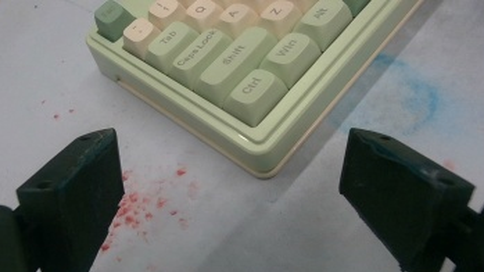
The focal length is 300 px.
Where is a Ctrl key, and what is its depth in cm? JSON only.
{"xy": [254, 97], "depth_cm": 11.9}
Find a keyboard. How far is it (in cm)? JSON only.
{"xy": [243, 65], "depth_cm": 13.0}
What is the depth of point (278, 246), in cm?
11.9
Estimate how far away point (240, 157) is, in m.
0.130
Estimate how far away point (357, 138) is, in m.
0.093
